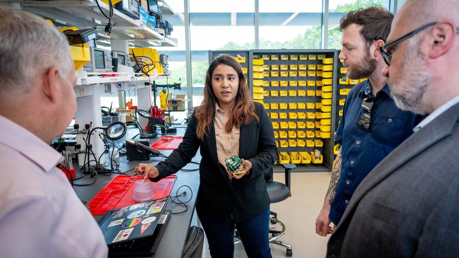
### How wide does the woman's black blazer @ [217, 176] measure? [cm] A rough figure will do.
about 47 cm

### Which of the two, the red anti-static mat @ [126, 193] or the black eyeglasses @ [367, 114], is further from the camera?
the red anti-static mat

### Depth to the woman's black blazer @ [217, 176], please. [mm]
about 1443 mm

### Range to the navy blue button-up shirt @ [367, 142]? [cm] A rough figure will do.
about 124 cm

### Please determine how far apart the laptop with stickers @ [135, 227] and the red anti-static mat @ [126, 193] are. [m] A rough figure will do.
about 0.41 m

